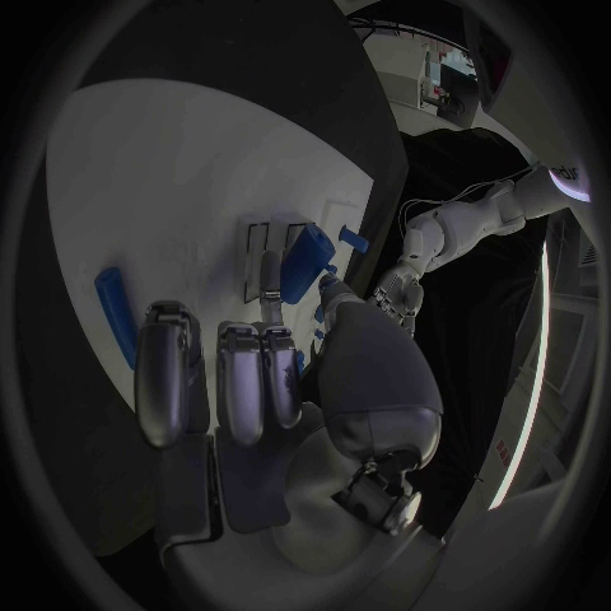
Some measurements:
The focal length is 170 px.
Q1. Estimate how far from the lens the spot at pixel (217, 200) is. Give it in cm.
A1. Roughly 9.3 cm.

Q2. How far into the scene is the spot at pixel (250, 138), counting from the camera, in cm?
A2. It's 8.9 cm away.

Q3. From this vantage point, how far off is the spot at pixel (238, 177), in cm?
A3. Close to 9.7 cm.

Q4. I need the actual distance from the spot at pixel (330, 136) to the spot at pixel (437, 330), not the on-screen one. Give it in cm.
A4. They're about 92.6 cm apart.

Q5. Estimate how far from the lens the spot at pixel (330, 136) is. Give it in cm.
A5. Looks like 14.4 cm.

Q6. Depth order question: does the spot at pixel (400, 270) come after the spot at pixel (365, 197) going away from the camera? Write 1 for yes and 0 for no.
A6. 1

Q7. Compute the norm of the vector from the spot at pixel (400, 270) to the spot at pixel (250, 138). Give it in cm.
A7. Around 34.9 cm, point to point.

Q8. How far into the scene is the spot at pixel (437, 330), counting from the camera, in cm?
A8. About 72.3 cm from the camera.

